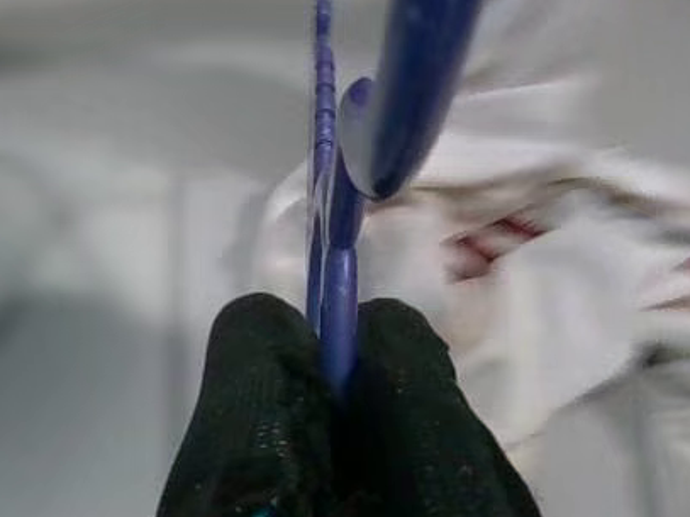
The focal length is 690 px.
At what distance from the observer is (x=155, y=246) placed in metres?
0.251

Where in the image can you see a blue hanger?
(328, 202)

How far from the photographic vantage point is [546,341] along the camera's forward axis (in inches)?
8.82

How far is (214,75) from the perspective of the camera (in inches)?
12.96

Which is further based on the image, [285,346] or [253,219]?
[253,219]

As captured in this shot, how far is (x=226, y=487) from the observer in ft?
0.192

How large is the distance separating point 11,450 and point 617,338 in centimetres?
19.2

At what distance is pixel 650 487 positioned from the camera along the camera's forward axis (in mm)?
229

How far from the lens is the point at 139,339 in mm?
223

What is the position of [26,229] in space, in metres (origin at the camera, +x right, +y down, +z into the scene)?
(-0.118, -0.011, 0.242)

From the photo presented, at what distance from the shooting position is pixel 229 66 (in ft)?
1.106

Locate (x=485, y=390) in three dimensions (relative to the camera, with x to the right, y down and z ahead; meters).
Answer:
(0.043, 0.041, 0.216)

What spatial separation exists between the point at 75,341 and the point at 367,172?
0.592 ft

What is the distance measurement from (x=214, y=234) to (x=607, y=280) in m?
0.143

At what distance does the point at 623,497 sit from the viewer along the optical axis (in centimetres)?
22.5

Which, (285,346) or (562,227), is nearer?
(285,346)

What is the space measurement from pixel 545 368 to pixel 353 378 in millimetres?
155

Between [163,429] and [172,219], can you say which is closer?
[163,429]
